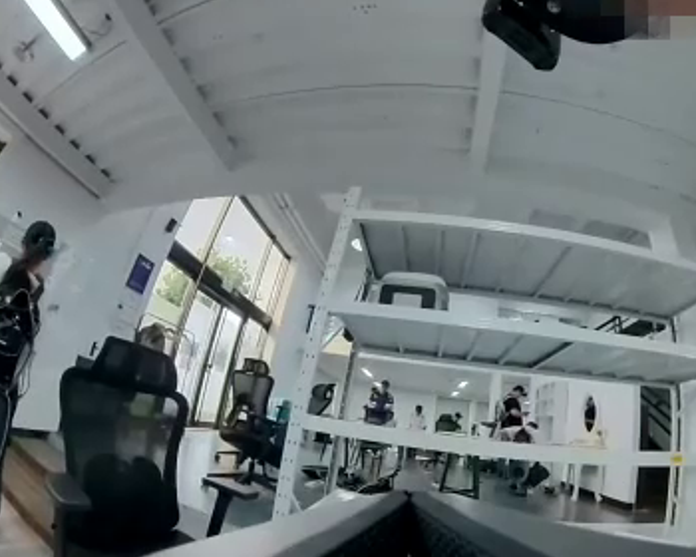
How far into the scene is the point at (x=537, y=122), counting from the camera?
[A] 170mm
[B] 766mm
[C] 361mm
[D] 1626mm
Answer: D
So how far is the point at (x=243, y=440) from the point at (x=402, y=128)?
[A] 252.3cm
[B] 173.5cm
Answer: A
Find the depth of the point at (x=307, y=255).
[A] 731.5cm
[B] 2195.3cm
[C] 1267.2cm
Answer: A
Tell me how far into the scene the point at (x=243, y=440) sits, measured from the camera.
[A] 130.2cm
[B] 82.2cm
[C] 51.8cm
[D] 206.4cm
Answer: D
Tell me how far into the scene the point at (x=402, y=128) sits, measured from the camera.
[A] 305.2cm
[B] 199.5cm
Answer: B
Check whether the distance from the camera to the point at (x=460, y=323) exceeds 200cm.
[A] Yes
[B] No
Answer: B
